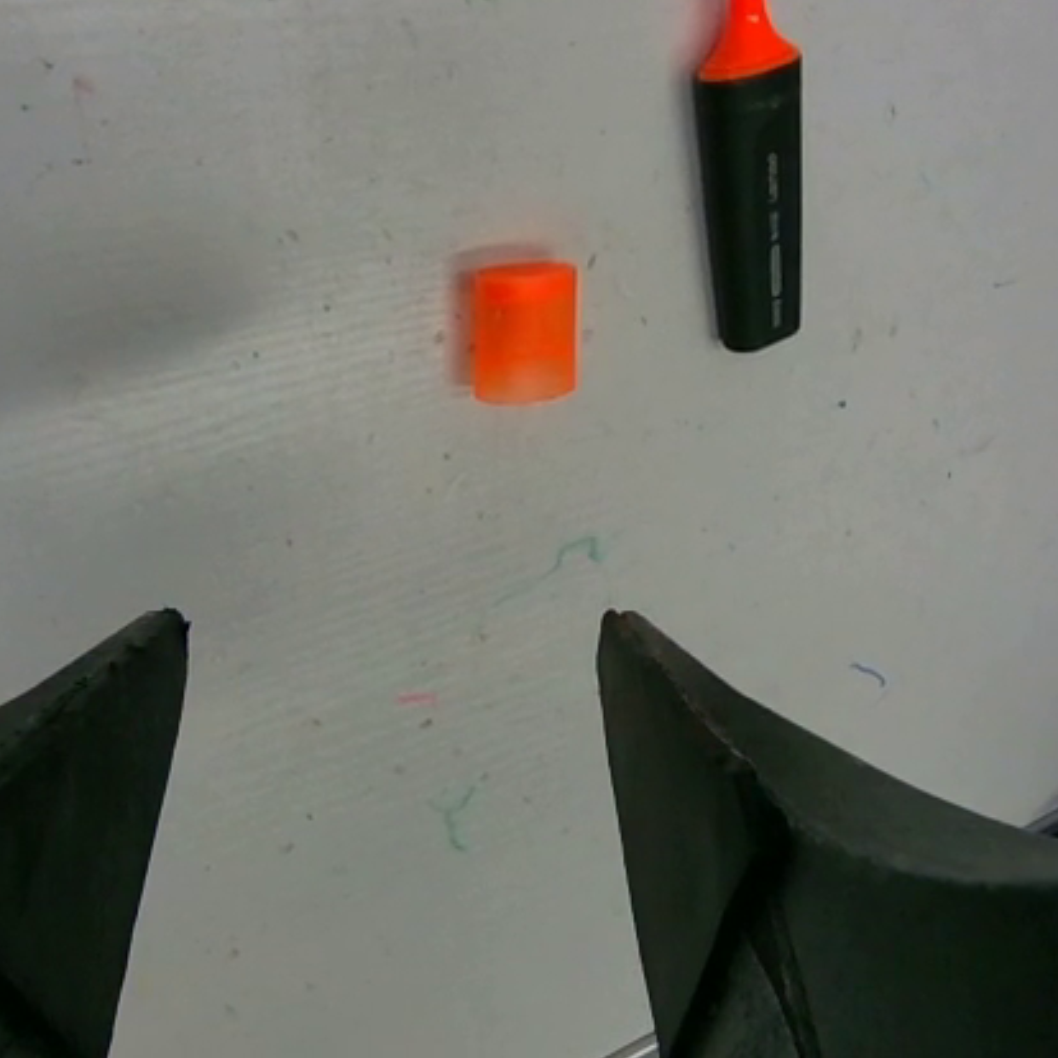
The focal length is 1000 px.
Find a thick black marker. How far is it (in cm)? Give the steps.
Pixel: (747, 83)
Edges: (698, 145), (801, 145)
Span in pixels = 801 − 698 = 103 px
Real span ≈ 2.5 cm
Distance = focal length × real span ÷ span in pixels = 1000 × 2.5 ÷ 103 = 24.3 cm
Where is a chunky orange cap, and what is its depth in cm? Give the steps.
Pixel: (522, 356)
Edges: (523, 264), (523, 402)
Span in pixels = 402 − 264 = 138 px
Real span ≈ 3.2 cm
Distance = focal length × real span ÷ span in pixels = 1000 × 3.2 ÷ 138 = 23.2 cm
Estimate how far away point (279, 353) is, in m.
0.22
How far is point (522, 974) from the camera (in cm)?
34.0
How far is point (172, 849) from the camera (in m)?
0.26
